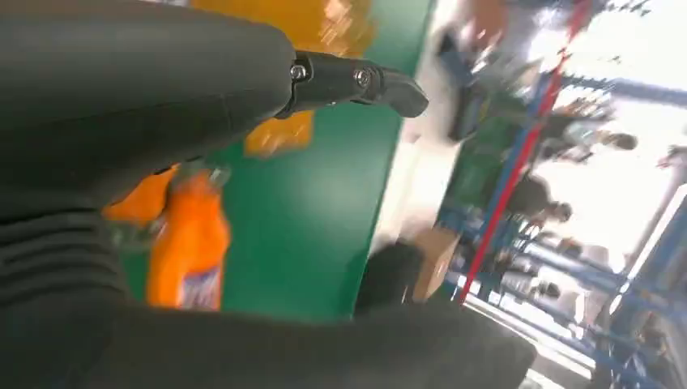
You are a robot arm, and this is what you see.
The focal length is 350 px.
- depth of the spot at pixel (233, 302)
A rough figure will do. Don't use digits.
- five hundred twenty-six millimetres
